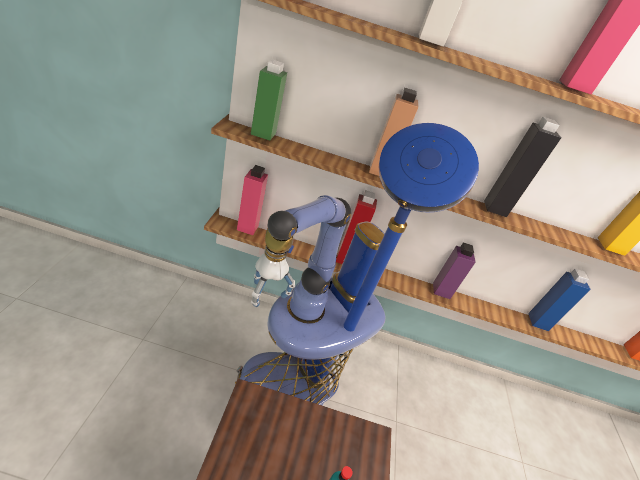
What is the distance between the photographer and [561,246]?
1818mm

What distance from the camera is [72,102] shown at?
6.931ft

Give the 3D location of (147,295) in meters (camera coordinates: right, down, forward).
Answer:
(-1.151, 0.370, 2.528)

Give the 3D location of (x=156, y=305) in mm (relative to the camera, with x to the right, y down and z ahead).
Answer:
(-1073, 430, 2486)

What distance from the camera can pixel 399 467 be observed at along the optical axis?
6.820ft

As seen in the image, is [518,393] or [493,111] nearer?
[493,111]

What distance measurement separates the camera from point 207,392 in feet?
6.99

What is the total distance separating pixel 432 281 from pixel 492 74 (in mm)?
1203

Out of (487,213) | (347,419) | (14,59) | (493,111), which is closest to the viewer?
(347,419)

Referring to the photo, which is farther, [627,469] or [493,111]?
[627,469]

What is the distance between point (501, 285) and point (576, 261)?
38.9 cm

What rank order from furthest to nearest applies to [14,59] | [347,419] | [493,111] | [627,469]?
[627,469] → [14,59] → [493,111] → [347,419]

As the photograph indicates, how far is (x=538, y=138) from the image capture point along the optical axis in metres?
1.59

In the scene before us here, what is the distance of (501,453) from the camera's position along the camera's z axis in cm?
229.2

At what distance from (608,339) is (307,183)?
202.5cm

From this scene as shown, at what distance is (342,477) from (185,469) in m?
1.11

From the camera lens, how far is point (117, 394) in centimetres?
200.5

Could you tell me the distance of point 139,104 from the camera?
204.3cm

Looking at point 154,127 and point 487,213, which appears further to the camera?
point 154,127

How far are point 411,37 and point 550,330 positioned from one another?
1.81 metres

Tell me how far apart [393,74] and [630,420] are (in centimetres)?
299.8

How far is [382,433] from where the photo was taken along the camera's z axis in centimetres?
142.6

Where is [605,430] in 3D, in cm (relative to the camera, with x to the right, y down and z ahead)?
(197.0, 131.5, 261.4)
